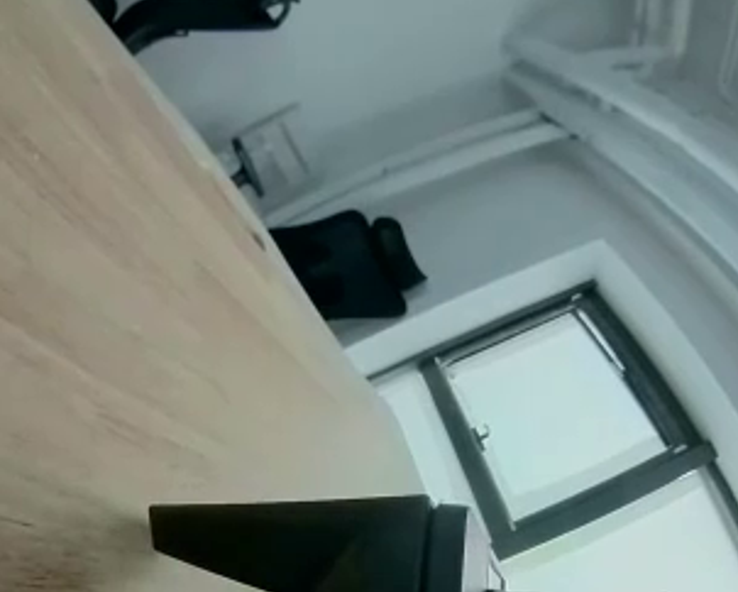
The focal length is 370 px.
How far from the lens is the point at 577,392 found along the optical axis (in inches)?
56.56

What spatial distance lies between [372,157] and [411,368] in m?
1.241

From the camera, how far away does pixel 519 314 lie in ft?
5.645

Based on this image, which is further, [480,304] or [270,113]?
[270,113]

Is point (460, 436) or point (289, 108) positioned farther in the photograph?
point (289, 108)

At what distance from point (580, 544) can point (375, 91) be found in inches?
91.45

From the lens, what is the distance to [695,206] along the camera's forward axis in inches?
44.95

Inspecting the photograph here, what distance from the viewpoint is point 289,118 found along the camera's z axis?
1930mm

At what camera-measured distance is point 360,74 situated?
1.898m

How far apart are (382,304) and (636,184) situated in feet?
4.138

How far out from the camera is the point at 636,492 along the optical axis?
3.414 feet

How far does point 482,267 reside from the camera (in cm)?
163.0

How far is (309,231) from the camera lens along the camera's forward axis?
5.071 ft

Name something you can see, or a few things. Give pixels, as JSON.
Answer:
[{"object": "window", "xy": [570, 412]}]

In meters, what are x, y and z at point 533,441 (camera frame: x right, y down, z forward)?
(0.698, 0.578, 1.372)

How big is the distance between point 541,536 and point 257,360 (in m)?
1.348

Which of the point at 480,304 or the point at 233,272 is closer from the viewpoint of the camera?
the point at 233,272

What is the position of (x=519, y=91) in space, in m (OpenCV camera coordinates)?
(0.830, -1.220, 2.067)
